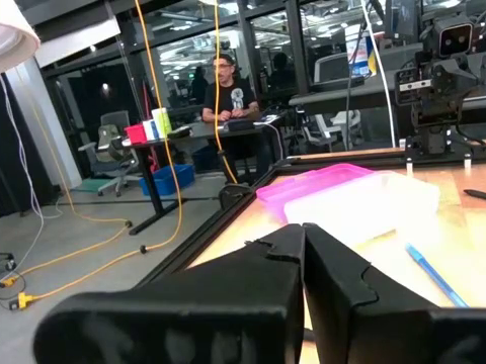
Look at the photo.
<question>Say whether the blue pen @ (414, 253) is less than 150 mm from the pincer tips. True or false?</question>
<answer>false</answer>
